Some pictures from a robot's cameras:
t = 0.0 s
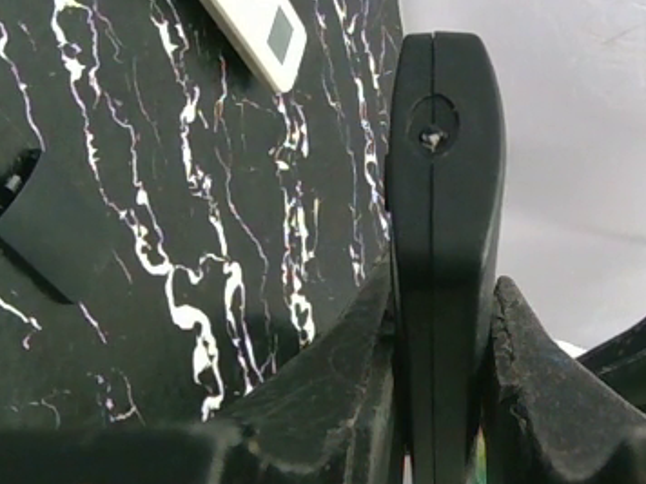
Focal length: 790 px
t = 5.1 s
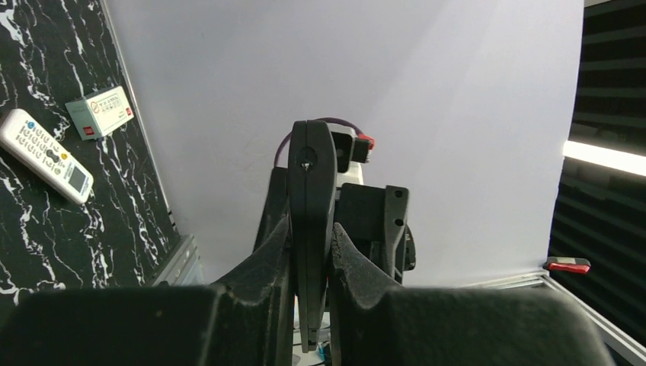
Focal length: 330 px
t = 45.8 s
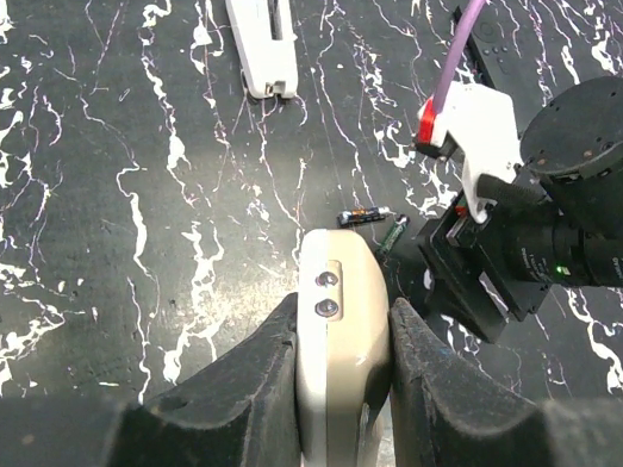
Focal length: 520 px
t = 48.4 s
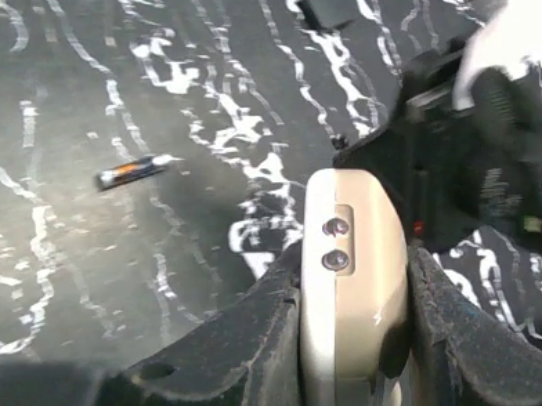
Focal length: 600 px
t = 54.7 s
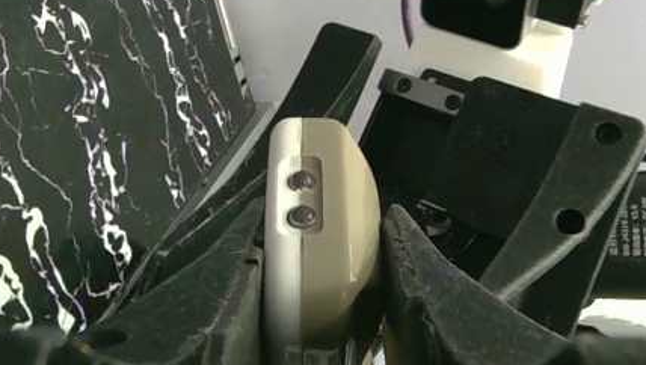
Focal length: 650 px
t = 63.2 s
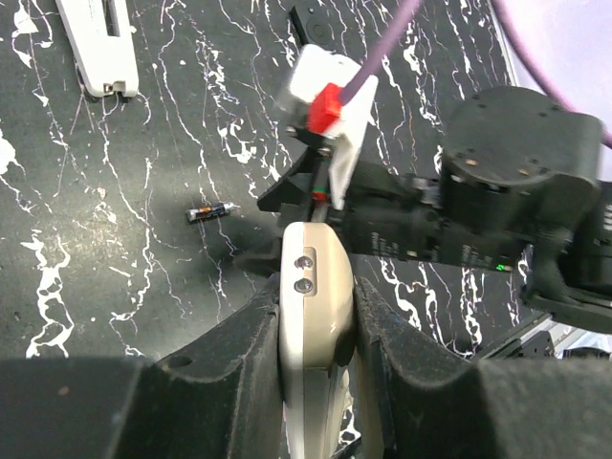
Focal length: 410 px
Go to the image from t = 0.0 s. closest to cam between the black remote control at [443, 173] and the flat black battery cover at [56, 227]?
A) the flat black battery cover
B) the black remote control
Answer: B
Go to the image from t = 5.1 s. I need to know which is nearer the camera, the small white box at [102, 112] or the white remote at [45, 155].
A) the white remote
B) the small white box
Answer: A
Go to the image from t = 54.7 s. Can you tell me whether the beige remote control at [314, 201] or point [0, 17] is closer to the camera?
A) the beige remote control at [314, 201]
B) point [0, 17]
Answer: A
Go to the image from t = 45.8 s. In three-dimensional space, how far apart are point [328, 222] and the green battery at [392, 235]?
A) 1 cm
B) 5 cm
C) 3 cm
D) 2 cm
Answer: B
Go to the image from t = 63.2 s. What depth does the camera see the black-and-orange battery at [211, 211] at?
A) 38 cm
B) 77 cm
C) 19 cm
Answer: A
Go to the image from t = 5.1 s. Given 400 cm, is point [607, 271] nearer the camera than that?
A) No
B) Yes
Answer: B
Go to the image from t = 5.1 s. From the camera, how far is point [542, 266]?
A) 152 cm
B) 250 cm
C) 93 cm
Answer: C
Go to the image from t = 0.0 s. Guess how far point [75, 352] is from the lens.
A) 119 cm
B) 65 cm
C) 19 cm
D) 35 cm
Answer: D
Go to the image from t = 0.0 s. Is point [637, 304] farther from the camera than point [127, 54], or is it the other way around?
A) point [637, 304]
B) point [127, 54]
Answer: A
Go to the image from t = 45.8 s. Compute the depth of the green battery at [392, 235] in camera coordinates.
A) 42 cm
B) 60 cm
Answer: A
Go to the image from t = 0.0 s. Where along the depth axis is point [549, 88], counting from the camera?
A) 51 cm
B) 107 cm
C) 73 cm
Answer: C
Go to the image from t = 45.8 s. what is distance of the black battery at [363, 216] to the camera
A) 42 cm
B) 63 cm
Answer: A
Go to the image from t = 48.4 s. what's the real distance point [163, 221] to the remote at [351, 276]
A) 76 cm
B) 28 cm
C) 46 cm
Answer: B
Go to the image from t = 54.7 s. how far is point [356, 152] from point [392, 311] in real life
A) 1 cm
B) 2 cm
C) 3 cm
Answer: C
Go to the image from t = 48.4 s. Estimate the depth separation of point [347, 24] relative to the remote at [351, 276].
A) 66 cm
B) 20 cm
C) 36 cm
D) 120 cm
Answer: C
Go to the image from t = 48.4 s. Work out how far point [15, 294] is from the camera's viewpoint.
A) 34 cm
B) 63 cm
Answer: A
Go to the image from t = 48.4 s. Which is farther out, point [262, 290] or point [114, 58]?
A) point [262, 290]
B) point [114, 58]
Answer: B
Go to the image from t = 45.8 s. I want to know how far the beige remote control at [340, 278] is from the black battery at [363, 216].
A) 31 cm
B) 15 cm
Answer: A
